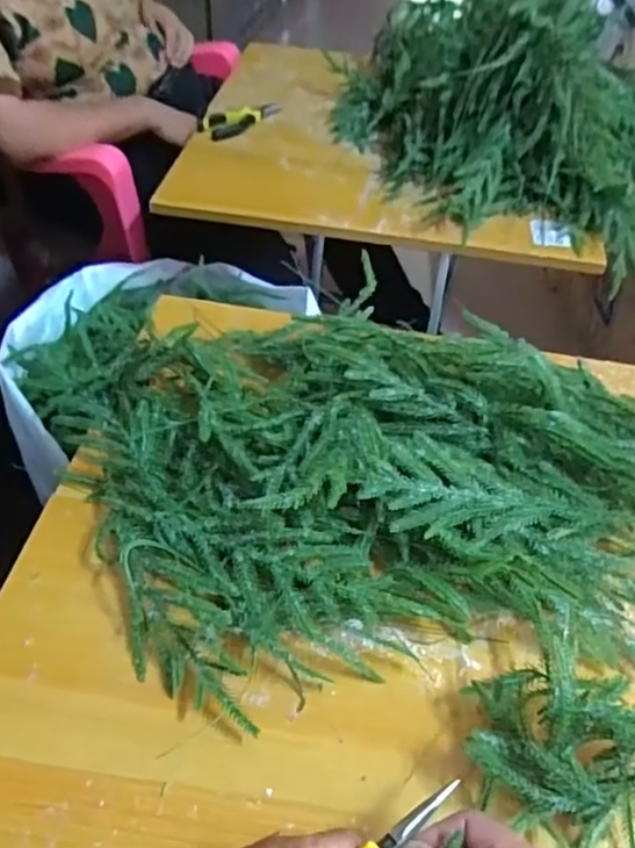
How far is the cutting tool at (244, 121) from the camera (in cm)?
106.9
